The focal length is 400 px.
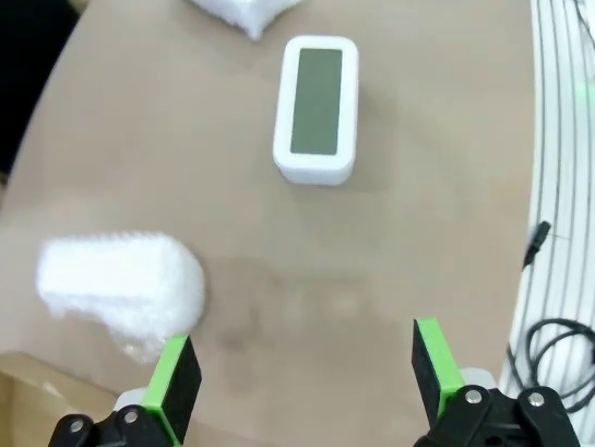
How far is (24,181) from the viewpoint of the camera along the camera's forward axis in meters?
0.408

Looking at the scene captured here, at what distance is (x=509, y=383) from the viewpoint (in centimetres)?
43.2

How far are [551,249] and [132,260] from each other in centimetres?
50.7

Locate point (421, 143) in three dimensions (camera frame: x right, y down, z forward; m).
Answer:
(0.123, -0.079, 0.374)

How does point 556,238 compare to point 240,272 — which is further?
point 556,238

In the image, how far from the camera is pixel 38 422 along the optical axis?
351mm

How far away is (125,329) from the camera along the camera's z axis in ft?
0.940

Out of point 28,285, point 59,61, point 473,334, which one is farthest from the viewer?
point 59,61

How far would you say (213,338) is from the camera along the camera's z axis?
1.167ft

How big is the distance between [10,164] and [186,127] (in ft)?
1.309

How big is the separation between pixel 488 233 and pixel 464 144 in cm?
9.2

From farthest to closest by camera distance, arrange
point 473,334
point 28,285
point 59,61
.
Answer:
point 59,61
point 28,285
point 473,334

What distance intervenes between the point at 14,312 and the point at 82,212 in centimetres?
15.5

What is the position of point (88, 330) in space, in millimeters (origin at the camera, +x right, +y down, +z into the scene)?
(-219, 112, 367)

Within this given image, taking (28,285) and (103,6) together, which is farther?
(103,6)

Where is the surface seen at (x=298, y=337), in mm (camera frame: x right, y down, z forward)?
(1, 103, 350)

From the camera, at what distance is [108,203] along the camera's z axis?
39.1 centimetres

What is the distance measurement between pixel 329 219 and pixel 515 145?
21.2cm

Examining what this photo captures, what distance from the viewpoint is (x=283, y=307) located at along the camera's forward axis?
0.356m

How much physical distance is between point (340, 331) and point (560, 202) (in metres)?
0.379

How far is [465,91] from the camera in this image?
0.381 meters

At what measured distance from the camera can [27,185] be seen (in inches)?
16.03

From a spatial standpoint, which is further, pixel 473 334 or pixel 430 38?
pixel 430 38
